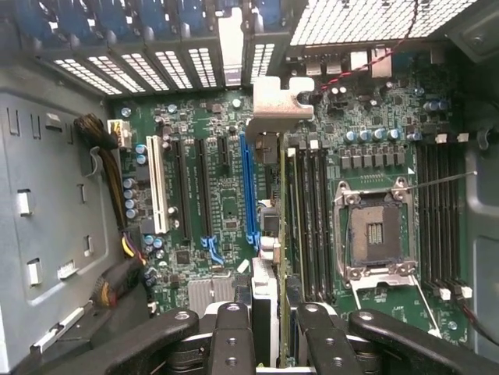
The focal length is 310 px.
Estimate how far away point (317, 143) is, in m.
0.266
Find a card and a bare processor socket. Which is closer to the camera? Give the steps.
Card: pixel (270, 301), depth ≈ 12.5 cm
Bare processor socket: pixel (375, 226), depth ≈ 29.0 cm
Compare the depths: 12.5 < 29.0
Closer to the camera: card
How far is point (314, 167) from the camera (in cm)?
28.1
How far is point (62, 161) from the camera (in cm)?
20.2
